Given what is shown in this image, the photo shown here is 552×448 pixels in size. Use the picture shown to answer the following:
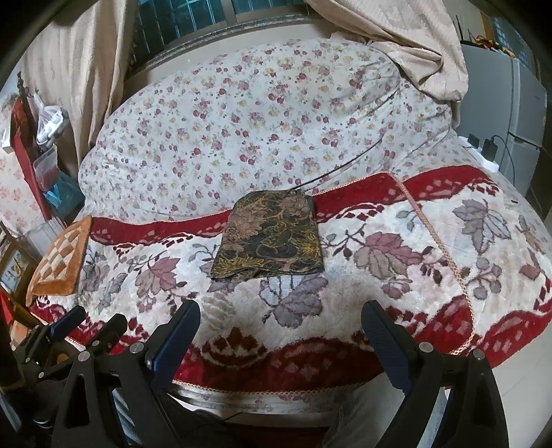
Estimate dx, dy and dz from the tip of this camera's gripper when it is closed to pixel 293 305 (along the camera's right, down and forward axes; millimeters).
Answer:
(28, 75, 237)

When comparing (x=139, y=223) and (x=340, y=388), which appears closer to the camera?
(x=340, y=388)

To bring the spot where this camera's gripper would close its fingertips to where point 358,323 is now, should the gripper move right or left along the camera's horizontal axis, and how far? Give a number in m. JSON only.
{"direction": "right", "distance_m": 0.131}

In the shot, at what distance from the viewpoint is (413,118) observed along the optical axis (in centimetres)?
51.1

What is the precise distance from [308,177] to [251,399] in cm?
58.1

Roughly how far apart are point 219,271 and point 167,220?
0.420 m

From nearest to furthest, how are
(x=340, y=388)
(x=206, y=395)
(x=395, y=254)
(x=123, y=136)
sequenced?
1. (x=340, y=388)
2. (x=206, y=395)
3. (x=395, y=254)
4. (x=123, y=136)

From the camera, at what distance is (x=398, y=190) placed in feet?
1.556

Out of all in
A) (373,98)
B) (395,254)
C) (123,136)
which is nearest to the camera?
(395,254)

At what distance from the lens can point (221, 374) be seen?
0.307 metres

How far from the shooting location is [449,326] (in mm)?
237

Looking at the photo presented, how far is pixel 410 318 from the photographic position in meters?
0.275

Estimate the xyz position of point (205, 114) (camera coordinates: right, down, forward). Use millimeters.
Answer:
(-235, -418, 572)

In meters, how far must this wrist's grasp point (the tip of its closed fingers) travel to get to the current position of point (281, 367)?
0.238

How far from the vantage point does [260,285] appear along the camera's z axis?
402 millimetres

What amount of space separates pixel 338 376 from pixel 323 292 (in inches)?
6.05

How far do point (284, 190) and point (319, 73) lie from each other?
15.78 inches

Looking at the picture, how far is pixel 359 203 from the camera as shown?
0.532 meters

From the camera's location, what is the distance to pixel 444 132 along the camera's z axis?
524mm

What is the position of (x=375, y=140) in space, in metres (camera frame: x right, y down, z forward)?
(0.305, -0.319, 0.553)

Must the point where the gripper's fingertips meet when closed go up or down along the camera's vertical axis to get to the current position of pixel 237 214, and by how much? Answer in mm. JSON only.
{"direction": "up", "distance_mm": 111}

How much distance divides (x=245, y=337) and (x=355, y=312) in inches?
7.47

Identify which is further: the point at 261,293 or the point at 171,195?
the point at 171,195

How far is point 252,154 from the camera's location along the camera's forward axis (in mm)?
614

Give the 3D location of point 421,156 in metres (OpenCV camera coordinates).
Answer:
(0.463, -0.276, 0.524)

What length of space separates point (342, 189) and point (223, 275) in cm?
41.6

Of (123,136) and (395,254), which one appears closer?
(395,254)
